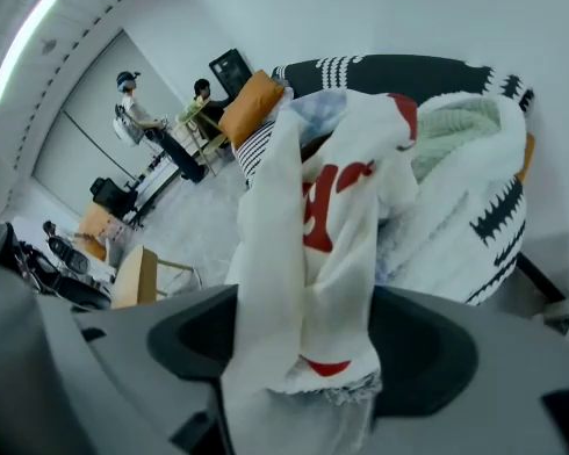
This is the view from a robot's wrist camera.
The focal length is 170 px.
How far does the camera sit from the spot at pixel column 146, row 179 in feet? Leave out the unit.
9.1
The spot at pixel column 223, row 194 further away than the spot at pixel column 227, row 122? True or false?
true
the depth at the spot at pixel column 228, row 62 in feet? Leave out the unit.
4.7
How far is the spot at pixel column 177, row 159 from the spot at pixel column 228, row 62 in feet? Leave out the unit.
4.2
